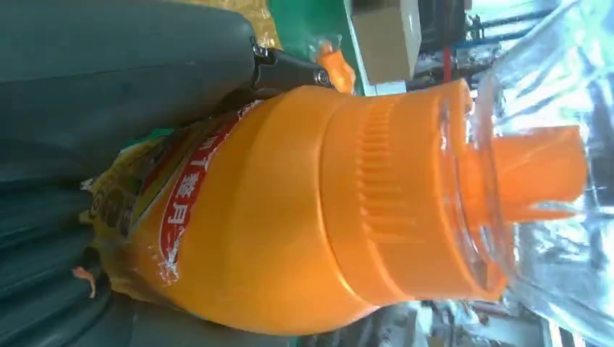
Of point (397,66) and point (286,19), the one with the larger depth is point (397,66).
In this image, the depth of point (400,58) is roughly 84.1 cm.
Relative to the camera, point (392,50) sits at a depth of 83.1 cm.
